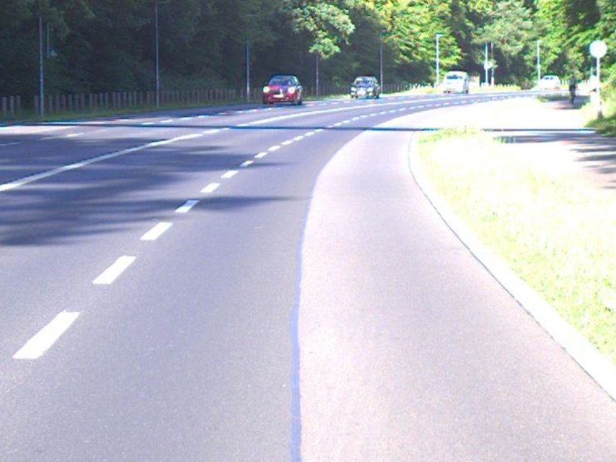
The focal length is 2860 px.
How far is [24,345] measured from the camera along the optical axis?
615 inches

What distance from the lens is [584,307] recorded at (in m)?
18.9

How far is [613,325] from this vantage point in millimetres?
17258

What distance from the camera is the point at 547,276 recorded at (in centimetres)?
2190

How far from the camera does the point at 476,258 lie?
79.0 ft

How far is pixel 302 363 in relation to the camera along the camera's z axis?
48.8ft

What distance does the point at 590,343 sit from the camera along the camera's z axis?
16545mm

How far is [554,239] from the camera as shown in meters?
25.7
